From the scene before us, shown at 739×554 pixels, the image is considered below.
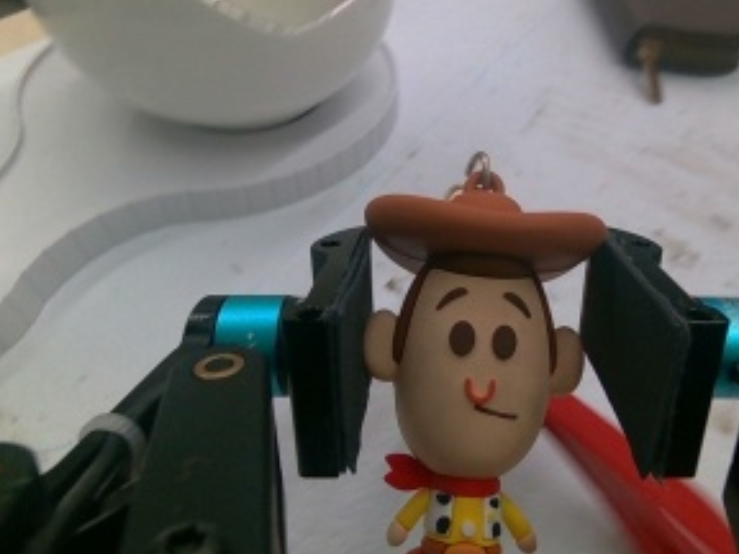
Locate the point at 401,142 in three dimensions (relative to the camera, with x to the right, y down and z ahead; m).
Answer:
(0.015, -0.062, 0.256)

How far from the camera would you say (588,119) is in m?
0.27

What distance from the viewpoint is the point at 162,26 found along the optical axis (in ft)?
0.58

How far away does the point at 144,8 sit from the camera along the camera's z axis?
0.571 ft

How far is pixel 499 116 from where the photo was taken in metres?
0.27

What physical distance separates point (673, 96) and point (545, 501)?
9.36 inches

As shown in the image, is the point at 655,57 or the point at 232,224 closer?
the point at 232,224

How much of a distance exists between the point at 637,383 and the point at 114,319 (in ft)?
0.55

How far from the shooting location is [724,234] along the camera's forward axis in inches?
8.65

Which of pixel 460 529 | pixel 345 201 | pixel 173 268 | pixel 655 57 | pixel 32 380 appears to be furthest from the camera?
pixel 655 57

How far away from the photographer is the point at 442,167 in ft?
0.80

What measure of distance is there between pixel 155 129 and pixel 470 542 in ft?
0.71

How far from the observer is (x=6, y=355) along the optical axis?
0.614ft

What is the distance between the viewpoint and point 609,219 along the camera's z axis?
22.5 cm

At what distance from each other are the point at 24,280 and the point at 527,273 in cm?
17.1

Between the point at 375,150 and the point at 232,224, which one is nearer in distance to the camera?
the point at 232,224

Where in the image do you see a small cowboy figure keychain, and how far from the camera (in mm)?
[470,355], 80 mm

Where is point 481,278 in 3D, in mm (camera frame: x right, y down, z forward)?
(17, 0, 86)
